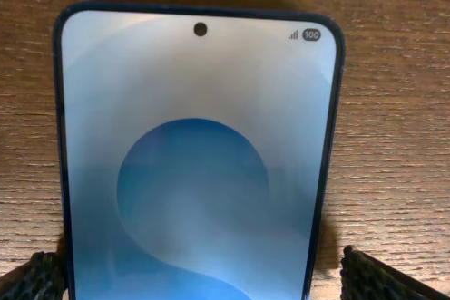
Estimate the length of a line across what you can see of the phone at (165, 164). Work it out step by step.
Real size ≈ 7.3 cm
Edge pixels: (61, 164), (327, 164)
Size in pixels = 327 - 61 = 266 px
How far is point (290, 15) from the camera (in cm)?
7.4
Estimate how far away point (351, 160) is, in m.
0.093
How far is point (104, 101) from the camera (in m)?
0.075
